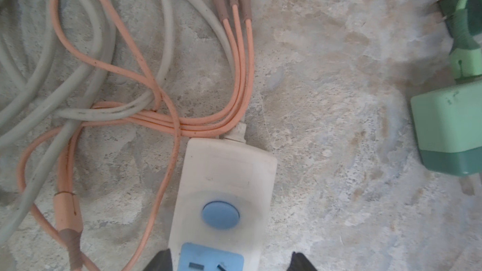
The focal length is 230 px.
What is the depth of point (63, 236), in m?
0.125
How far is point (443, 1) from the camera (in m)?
0.150
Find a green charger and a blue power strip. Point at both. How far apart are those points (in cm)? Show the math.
Green charger: at (468, 125), depth ~ 12.5 cm
Blue power strip: at (226, 167), depth ~ 12.3 cm
Offset in the image plane ~ 13.4 cm
Depth offset = 12.5 - 12.3 = 0.2 cm
Straight-line distance = sqrt(offset in the image plane**2 + depth offset**2) = sqrt(13.4**2 + 0.2**2) = 13.4 cm
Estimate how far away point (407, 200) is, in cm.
15.1
